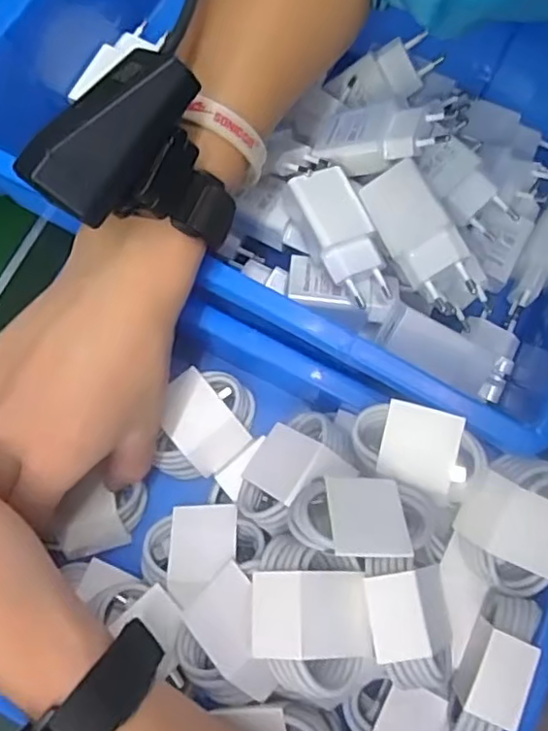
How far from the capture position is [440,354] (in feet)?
1.100

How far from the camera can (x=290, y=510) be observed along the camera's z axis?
304 millimetres

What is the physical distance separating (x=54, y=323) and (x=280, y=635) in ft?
0.538

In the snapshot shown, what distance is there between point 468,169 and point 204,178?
168mm

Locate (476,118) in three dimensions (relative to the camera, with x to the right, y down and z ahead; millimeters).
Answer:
(135, -164, 403)

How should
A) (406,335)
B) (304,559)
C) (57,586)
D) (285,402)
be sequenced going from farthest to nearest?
1. (285,402)
2. (406,335)
3. (304,559)
4. (57,586)

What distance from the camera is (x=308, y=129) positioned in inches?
15.33

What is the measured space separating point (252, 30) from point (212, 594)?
11.03 inches

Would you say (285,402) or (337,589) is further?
(285,402)

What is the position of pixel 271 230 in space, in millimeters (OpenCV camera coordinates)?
(-2, -80, 366)

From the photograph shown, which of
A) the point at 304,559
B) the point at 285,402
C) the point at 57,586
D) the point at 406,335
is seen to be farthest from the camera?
the point at 285,402

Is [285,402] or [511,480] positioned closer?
[511,480]

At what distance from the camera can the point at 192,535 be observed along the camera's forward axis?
0.333 meters

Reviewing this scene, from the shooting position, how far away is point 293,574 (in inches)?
11.19

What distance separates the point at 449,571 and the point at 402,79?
11.39 inches

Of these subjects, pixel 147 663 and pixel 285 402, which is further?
pixel 285 402

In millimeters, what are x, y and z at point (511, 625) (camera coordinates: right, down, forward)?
(105, 114, 281)

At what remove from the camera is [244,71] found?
316mm

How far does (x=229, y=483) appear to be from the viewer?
1.127 ft

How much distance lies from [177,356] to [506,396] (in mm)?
195

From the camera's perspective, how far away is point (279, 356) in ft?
1.088

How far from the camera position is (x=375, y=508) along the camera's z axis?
0.939 feet

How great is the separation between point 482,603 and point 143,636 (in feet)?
0.528
